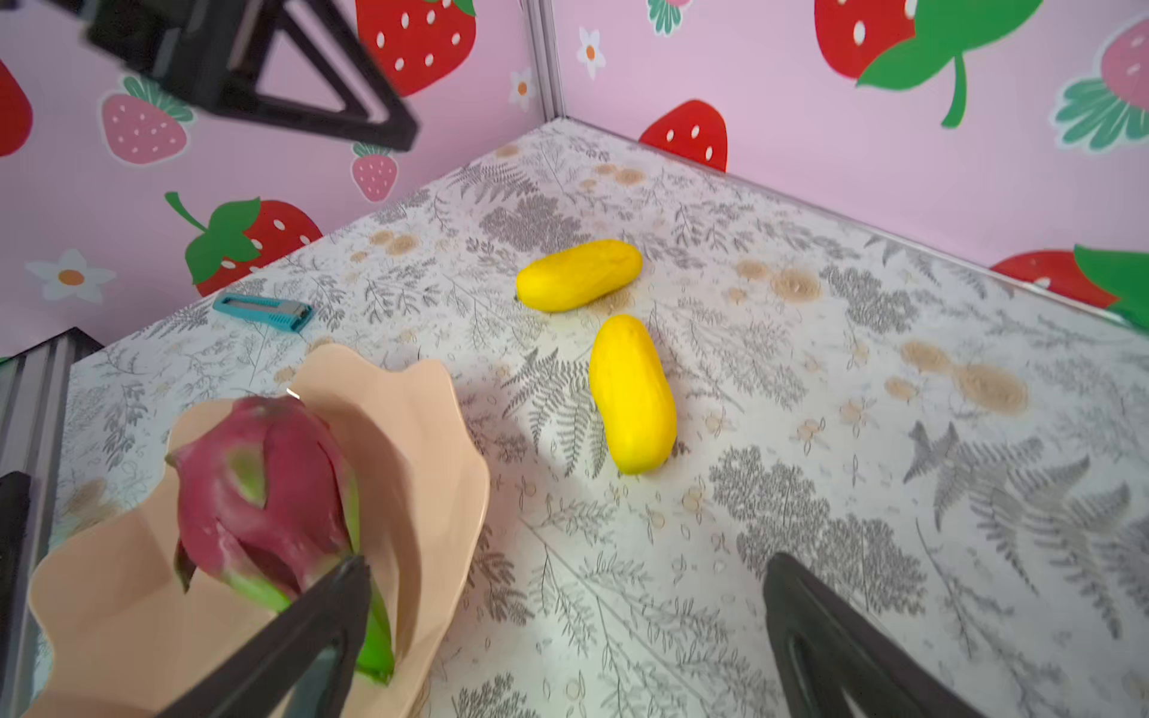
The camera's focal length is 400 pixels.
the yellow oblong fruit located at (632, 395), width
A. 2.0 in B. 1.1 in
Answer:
A
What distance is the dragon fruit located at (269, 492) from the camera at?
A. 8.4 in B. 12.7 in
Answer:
A
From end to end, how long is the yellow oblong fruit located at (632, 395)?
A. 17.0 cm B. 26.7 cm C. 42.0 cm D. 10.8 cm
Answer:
D
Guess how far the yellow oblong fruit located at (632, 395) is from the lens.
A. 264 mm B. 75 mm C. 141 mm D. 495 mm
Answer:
A
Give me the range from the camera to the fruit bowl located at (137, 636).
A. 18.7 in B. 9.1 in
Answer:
B
